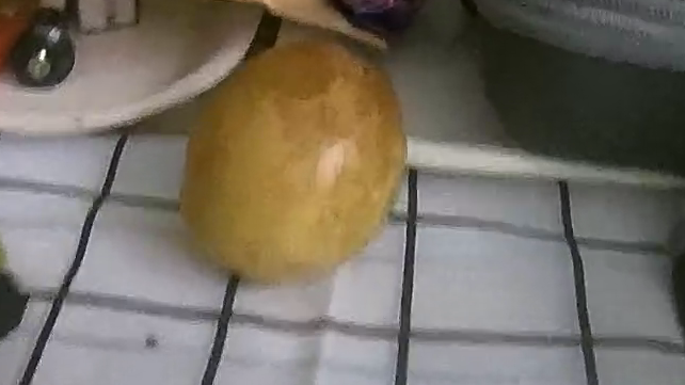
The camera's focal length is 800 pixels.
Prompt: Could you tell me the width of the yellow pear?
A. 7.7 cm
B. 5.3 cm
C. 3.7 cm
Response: B

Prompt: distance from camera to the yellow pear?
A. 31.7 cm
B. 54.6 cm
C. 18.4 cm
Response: C

